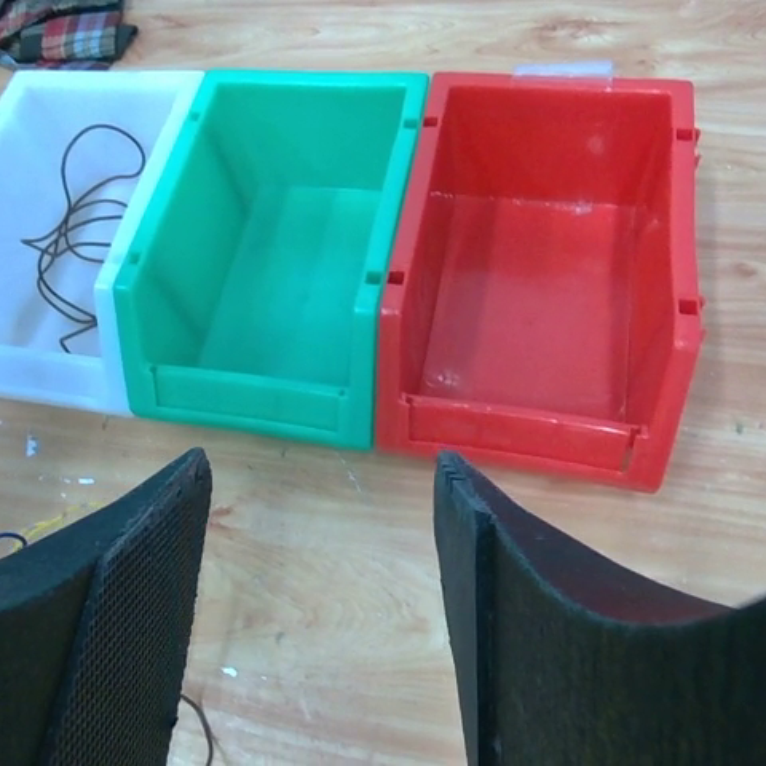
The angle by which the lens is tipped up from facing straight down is 27°.
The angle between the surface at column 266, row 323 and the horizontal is 1°.
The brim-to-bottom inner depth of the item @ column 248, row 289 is 7.8 centimeters.
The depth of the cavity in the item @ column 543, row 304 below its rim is 7.7 centimeters.
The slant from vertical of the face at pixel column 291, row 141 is 0°.
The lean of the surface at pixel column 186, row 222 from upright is 0°.
